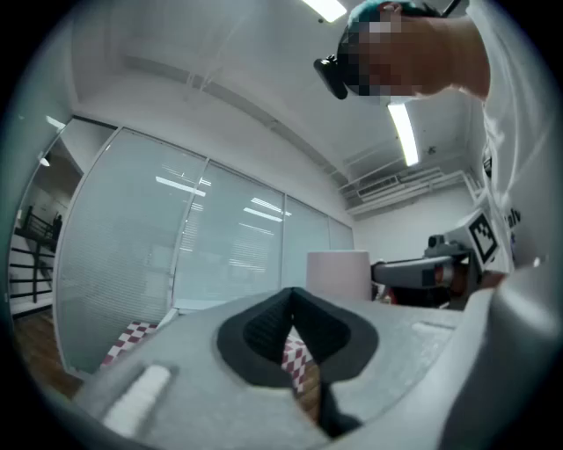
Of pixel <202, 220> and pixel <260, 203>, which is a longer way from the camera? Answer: pixel <260, 203>
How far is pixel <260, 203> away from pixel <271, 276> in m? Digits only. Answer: 0.96
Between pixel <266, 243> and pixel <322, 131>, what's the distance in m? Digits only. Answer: 2.19
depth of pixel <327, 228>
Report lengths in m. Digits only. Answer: 2.65
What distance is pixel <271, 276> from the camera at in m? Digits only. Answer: 1.59
